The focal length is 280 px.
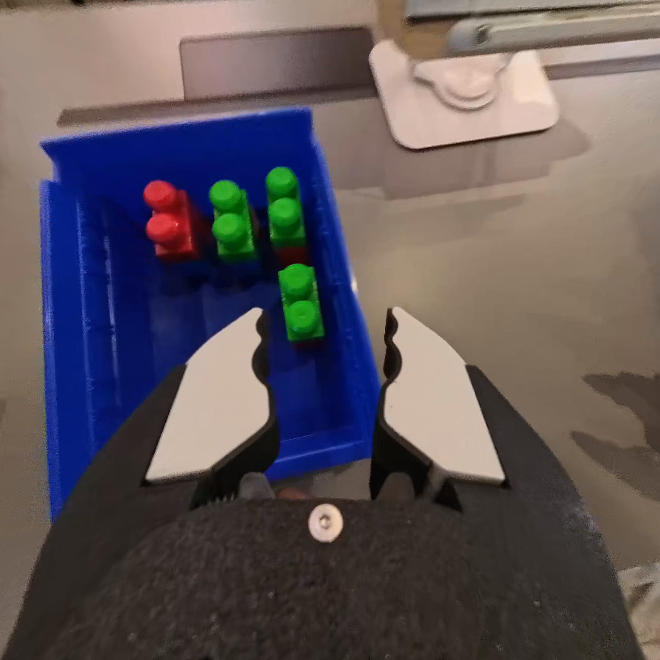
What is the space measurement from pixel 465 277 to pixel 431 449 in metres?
0.301

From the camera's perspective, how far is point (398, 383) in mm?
83

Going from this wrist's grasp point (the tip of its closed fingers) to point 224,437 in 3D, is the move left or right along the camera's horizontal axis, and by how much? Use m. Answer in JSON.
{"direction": "left", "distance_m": 0.025}

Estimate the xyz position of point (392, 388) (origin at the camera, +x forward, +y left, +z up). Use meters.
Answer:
(0.081, -0.018, -0.017)

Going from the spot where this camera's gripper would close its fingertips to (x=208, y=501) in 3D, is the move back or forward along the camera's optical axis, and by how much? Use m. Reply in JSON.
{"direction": "back", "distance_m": 0.081}

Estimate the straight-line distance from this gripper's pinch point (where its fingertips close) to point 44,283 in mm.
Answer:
205

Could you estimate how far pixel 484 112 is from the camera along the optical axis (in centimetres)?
35.9

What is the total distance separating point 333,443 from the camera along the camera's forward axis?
0.242 meters

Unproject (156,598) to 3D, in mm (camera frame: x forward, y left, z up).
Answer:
(41, 25, -39)

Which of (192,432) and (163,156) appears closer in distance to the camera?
(192,432)

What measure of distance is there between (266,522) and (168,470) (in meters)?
0.027

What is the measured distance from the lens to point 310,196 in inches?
10.83

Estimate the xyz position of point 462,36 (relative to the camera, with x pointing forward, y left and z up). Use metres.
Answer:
(0.215, -0.103, 0.229)

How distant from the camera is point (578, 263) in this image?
1.084 feet

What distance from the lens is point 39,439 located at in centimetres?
26.7

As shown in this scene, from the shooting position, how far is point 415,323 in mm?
112

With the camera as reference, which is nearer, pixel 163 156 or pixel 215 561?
pixel 215 561

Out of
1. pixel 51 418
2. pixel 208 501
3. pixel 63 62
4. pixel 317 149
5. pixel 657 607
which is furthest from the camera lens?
pixel 63 62

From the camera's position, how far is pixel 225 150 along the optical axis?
24.8cm

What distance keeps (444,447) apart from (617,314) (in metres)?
0.401

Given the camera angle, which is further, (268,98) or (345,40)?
(345,40)

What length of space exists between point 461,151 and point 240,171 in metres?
0.277

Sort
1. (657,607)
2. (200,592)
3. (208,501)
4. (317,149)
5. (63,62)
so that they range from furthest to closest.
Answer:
(63,62)
(657,607)
(317,149)
(208,501)
(200,592)

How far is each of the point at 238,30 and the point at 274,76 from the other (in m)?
0.086

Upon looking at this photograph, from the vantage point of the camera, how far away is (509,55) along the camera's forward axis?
1.202 feet

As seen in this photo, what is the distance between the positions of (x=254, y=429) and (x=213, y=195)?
23.1 centimetres

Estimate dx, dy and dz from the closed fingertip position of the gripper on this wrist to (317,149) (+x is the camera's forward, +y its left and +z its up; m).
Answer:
(0.080, 0.009, 0.136)
